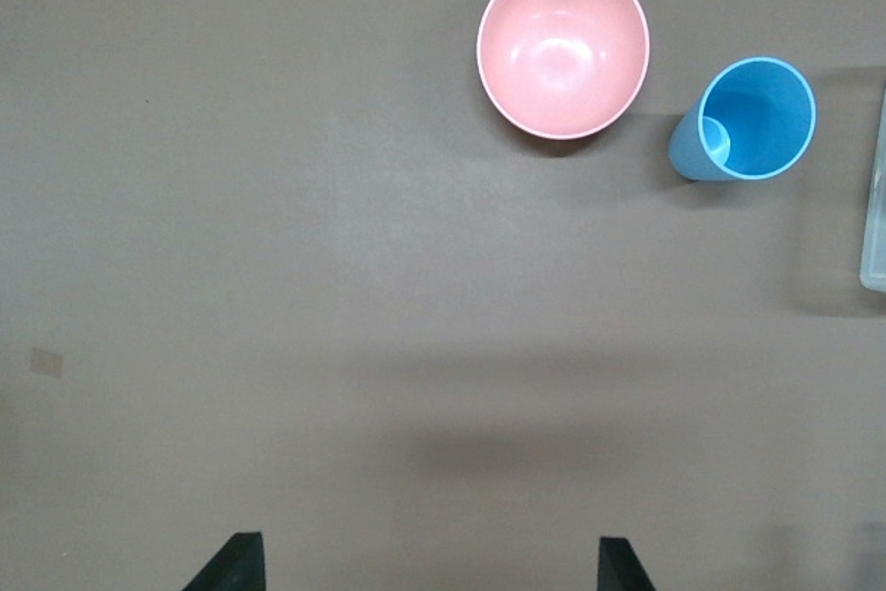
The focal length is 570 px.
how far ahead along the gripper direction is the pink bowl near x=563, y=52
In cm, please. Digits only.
34.9
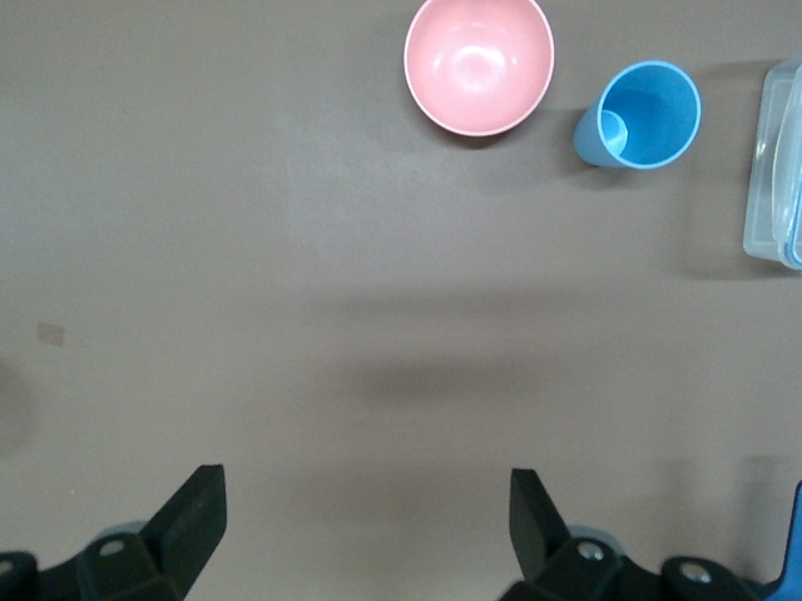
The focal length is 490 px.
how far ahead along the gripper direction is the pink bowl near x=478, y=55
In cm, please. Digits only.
33.9
